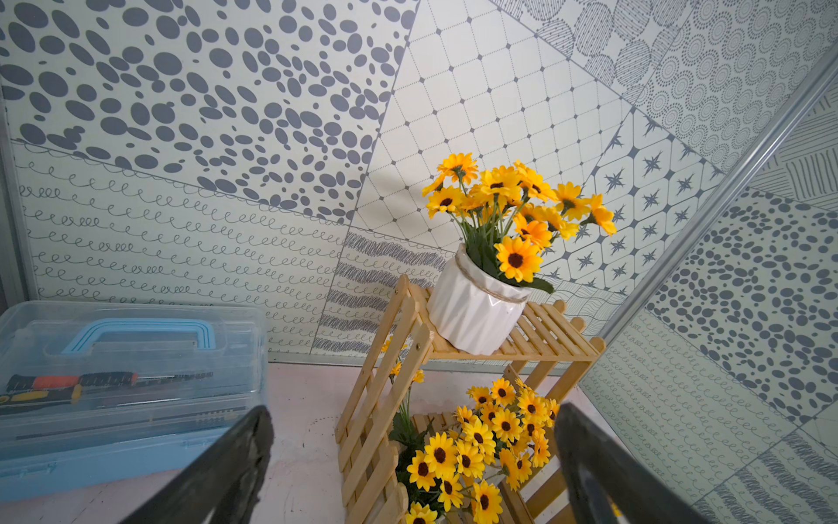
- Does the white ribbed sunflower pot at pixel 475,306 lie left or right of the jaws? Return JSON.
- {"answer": "right"}
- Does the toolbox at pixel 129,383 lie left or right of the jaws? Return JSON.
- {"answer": "left"}
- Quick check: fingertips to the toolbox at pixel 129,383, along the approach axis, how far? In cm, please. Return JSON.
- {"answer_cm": 17.0}
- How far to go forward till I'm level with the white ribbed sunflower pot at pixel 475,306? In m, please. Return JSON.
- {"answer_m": 0.164}
